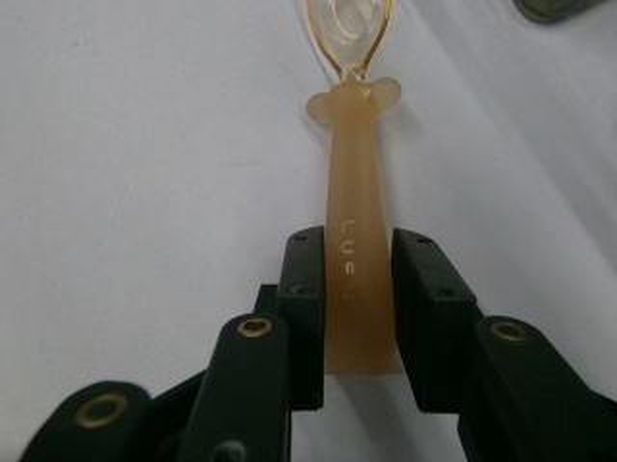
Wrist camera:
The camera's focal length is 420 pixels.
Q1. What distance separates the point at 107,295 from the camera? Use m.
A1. 0.113 meters

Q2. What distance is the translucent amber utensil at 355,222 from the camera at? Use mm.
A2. 90 millimeters

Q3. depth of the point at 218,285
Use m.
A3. 0.113 meters

